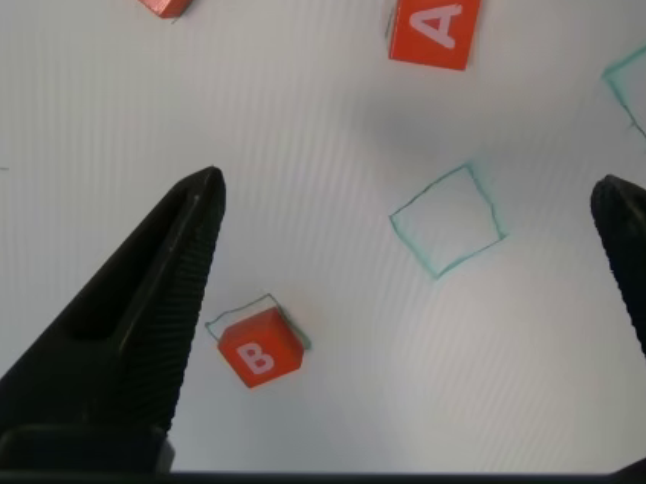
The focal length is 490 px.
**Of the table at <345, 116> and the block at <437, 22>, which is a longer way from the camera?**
table

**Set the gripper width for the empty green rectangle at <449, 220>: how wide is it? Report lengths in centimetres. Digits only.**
4.3

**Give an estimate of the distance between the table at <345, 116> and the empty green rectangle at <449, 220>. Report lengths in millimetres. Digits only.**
66

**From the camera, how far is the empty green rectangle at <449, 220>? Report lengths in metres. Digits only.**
0.224

